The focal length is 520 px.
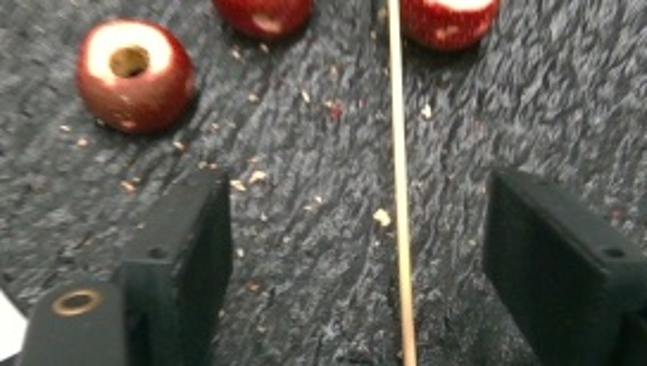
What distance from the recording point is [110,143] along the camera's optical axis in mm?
138

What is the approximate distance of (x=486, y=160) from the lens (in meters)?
0.14

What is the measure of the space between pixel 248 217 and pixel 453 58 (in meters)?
0.08

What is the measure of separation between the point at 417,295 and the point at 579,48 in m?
0.09

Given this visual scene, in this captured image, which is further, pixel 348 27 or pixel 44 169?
pixel 348 27

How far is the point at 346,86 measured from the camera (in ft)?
0.49

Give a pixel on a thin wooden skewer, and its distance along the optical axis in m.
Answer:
[400, 224], 0.134 m

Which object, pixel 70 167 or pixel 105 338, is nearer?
pixel 105 338

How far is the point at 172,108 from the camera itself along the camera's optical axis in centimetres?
13.6

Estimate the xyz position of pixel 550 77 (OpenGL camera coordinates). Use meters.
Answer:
(0.065, 0.030, -0.149)

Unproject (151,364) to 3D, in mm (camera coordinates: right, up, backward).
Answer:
(-24, -25, -70)

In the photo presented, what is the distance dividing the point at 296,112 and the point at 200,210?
0.225ft

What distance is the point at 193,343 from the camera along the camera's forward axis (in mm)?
76

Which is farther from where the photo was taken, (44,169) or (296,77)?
(296,77)

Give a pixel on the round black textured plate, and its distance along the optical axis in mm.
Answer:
[572, 70], 149 mm

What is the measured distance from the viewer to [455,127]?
146mm

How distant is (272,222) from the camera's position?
0.442 ft

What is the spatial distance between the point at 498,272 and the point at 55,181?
10.8 centimetres

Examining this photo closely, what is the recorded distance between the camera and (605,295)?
0.07m
